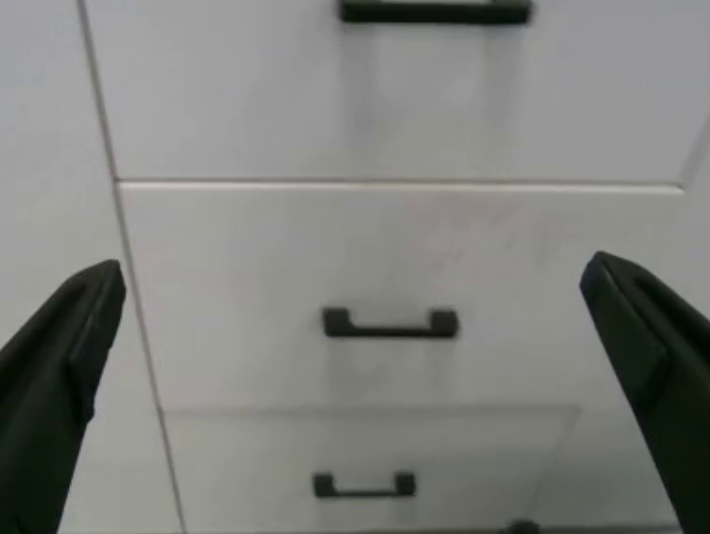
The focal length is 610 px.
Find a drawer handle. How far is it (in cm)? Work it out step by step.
Position in the image: (506, 12)
Edges: (338, 6), (532, 9)
Apparent size = sqrt((532 - 338)^2 + (9 - 6)^2) = 194 px
Physical size: about 10.2 cm
Distance = focal length * physical size / apparent size = 610 * 10.2 / 194 = 32.1 cm
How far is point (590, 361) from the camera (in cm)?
51.1
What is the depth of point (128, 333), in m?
0.463
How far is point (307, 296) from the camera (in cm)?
45.0
